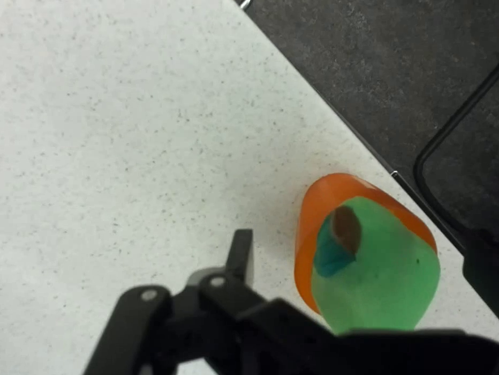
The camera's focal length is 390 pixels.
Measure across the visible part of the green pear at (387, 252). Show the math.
Actual size ≈ 7.1 cm
Endpoints: (295, 252), (437, 252)
Apparent size = 437 − 295 = 142 px
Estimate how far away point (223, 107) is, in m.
0.25
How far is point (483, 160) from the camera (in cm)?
125.3
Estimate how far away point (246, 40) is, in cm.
23.7
